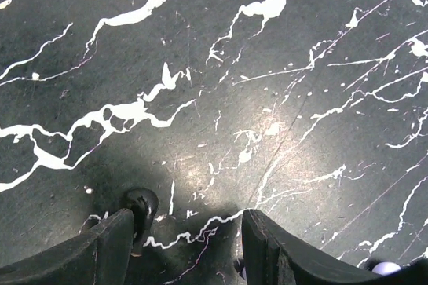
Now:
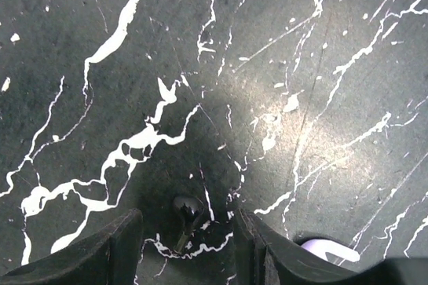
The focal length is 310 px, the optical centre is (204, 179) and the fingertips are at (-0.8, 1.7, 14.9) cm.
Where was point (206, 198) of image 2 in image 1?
[171, 189]
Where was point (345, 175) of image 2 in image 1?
[301, 207]
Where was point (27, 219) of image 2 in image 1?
out of view
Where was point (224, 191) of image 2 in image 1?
[190, 188]
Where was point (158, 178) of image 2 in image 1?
[129, 154]
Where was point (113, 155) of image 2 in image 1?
[91, 116]
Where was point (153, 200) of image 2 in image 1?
[116, 175]
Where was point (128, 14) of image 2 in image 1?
[158, 0]
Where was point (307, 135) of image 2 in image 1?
[278, 161]
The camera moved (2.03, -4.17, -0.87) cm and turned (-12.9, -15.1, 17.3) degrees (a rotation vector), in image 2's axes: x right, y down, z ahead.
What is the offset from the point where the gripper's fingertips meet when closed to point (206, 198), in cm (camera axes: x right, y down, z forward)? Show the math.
In image 1: (171, 189)
Lens distortion: small
Corrected for the turn = (171, 189) rotated by (12.9, 15.1, -17.3) degrees = (246, 116)
Parallax in y = 116 - 198 = -82 px
Pixels from centre = 116 - 179 = -63 px
Depth = (focal length × move down - pixels from centre × move ahead) / parallax = (310 × (-4.17) - (-63) × (-0.87)) / (-82) = (-1292.7 - 54.81) / (-82) = -1347.51 / (-82) = 16.4 cm
Right of the camera = (x - centre x) × depth / focal length = (206 - 204) × 16.4 / 310 = 0.1 cm
Down from the camera = (y - centre y) × depth / focal length = (198 - 179) × 16.4 / 310 = 1.0 cm
Offset = (right, down, depth) - fingertips = (0.1, 1.0, 16.4) - (-0.8, 1.7, 14.9) = (0.9, -0.7, 1.5) cm
Is that point where the fingertips would close? maybe
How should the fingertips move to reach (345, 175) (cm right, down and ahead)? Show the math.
In image 1: (301, 207)
Lens distortion: small
Corrected for the turn = (301, 207) rotated by (12.9, 15.1, -17.3) degrees = (396, 88)
Parallax in y = 88 - 175 = -87 px
Pixels from centre = 88 - 179 = -91 px
Depth = (focal length × move down - pixels from centre × move ahead) / parallax = (310 × (-4.17) - (-91) × (-0.87)) / (-87) = (-1292.7 - 79.17) / (-87) = -1371.87 / (-87) = 15.8 cm
Right of the camera = (x - centre x) × depth / focal length = (345 - 204) × 15.8 / 310 = 7.2 cm
Down from the camera = (y - centre y) × depth / focal length = (175 - 179) × 15.8 / 310 = -0.2 cm
Offset = (right, down, depth) - fingertips = (7.2, -0.2, 15.8) - (-0.8, 1.7, 14.9) = (8.0, -1.9, 0.9) cm
Is that point where the fingertips would close? no
